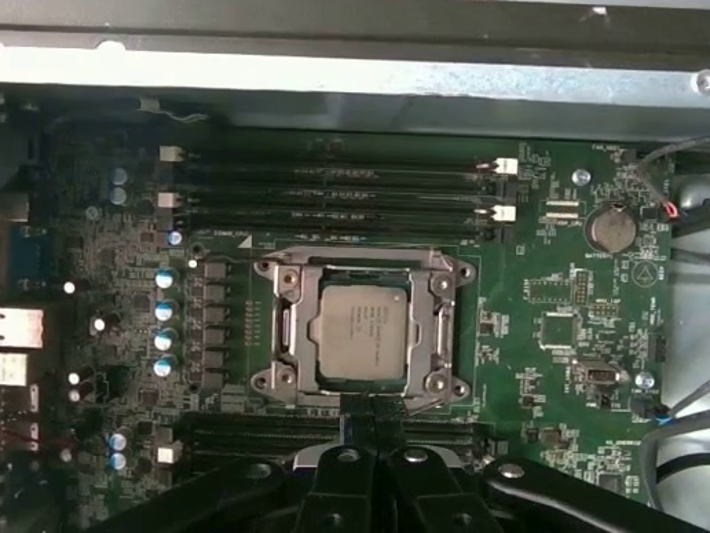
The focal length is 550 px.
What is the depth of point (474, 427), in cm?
25.9
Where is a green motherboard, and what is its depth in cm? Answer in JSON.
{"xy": [552, 223], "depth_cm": 25.8}
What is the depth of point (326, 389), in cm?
25.6
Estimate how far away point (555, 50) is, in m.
0.107
